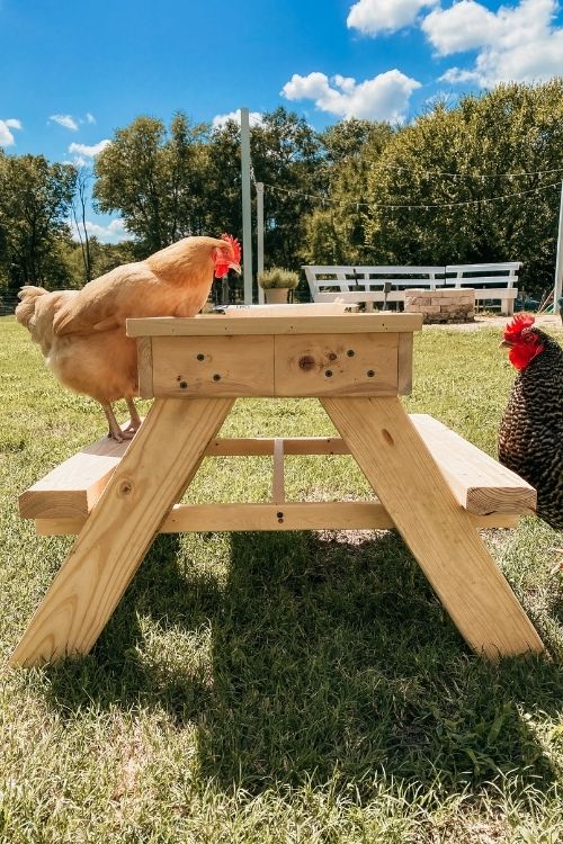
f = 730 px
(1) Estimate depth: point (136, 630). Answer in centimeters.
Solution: about 109.2 cm
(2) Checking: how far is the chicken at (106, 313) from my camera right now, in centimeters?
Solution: about 111.8 cm
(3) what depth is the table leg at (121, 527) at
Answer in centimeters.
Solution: about 97.4 cm
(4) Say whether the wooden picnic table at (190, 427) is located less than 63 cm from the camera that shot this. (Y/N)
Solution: N
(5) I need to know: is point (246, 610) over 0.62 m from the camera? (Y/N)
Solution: Y
